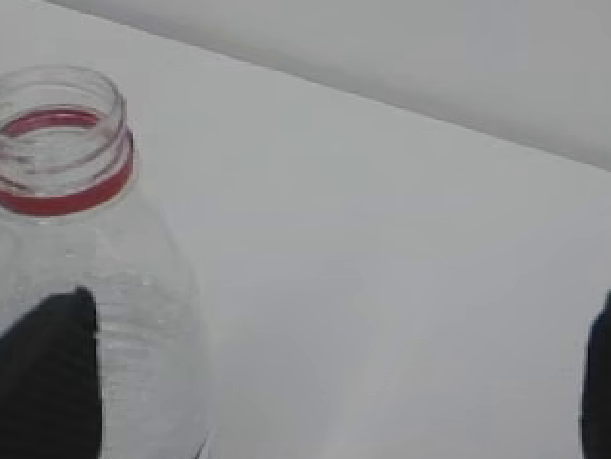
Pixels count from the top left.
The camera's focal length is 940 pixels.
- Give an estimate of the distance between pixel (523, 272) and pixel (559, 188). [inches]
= 2.9
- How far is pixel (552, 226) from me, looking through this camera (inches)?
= 19.6
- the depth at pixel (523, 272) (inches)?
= 18.6
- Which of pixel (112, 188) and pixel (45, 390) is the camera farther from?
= pixel (112, 188)
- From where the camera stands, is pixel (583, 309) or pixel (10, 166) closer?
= pixel (10, 166)
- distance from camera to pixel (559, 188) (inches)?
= 20.5
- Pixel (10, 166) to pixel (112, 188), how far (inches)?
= 0.8
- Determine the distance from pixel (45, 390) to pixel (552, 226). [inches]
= 16.7
